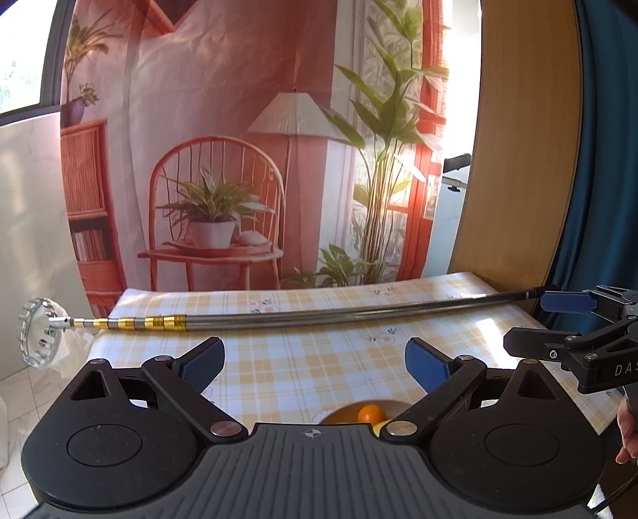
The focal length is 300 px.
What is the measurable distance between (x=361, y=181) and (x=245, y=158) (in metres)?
0.342

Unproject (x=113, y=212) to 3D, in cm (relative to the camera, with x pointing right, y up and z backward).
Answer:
(-60.7, 17.5, -75.1)

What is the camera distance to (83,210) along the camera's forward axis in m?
0.721

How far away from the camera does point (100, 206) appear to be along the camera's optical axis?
0.731 metres

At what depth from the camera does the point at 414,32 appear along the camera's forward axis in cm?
64.9

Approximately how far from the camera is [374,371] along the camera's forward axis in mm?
435

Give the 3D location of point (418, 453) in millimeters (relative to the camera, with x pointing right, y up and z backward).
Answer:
(21, -37, -49)

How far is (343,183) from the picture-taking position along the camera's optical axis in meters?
0.846

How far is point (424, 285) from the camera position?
707 millimetres

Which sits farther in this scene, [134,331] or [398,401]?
[134,331]

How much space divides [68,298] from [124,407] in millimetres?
1309

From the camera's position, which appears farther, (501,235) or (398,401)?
(501,235)

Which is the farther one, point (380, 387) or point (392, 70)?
point (392, 70)

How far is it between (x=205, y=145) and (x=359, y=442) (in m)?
0.830

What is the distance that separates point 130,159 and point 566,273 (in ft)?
4.212

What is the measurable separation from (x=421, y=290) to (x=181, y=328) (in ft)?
1.741

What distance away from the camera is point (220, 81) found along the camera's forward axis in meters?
0.655

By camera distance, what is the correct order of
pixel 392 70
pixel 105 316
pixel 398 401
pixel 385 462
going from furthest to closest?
pixel 105 316 → pixel 392 70 → pixel 398 401 → pixel 385 462

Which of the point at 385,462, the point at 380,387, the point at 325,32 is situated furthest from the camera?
the point at 325,32

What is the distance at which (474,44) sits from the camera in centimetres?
67.0

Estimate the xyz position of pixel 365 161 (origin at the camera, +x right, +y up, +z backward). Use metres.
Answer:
(0.152, 0.317, -0.823)

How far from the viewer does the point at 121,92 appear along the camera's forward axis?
60.3 centimetres

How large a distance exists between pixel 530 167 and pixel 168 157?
3.250ft
